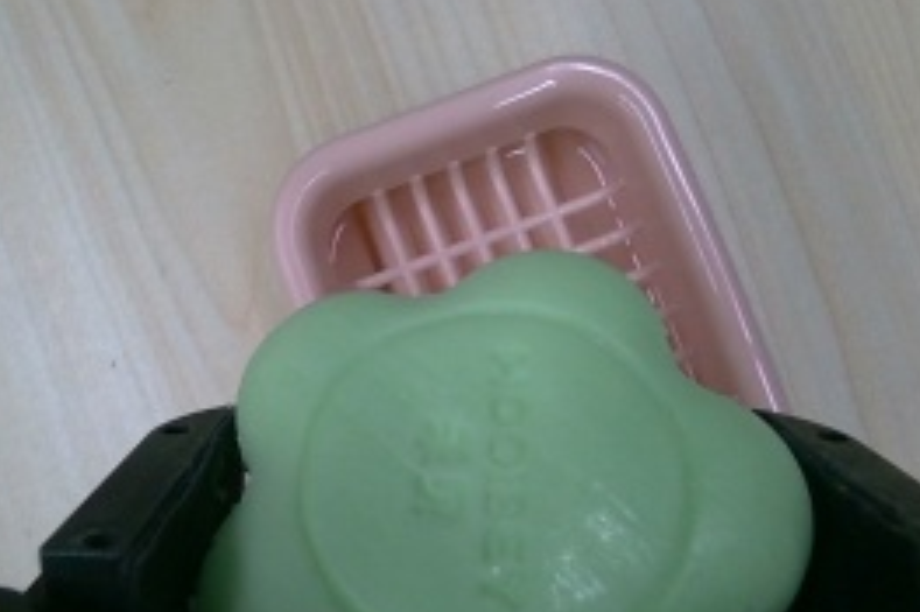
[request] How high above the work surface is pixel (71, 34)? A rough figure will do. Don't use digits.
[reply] Zero centimetres
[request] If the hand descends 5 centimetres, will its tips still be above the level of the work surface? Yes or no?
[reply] Yes
